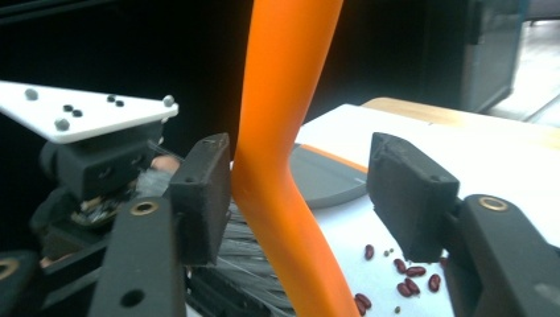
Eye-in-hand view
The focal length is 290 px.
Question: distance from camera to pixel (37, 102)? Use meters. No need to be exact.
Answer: 0.14 m

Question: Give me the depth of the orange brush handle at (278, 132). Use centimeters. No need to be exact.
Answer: 8 cm

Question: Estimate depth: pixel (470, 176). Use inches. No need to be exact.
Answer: 14 in

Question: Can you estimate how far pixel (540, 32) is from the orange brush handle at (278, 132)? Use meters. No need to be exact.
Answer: 3.89 m

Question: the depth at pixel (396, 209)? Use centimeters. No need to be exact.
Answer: 9 cm

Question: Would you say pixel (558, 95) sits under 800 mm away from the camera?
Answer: no

